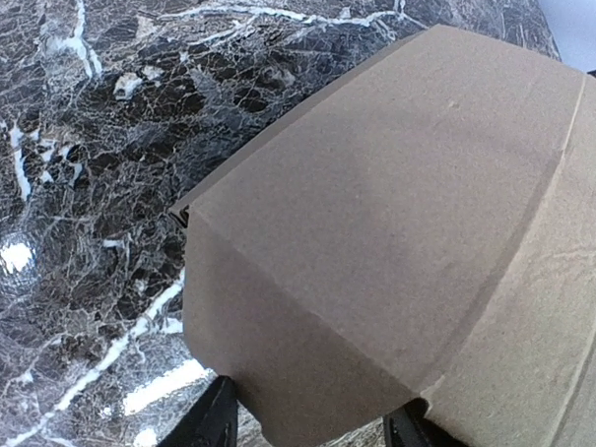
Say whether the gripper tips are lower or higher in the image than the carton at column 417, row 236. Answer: The gripper tips are lower in the image.
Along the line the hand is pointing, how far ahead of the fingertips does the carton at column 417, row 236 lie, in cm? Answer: 1.3 cm more.
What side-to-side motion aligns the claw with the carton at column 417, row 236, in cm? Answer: 2.7 cm right, roughly.
